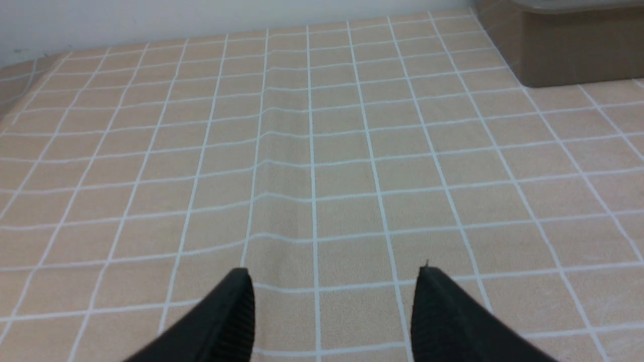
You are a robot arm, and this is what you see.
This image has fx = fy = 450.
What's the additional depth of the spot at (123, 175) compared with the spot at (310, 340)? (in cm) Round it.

12

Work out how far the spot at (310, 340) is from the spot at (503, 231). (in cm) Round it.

14

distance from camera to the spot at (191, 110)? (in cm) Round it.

43

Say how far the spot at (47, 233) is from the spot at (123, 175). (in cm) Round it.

7

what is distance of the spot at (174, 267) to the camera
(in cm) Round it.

30

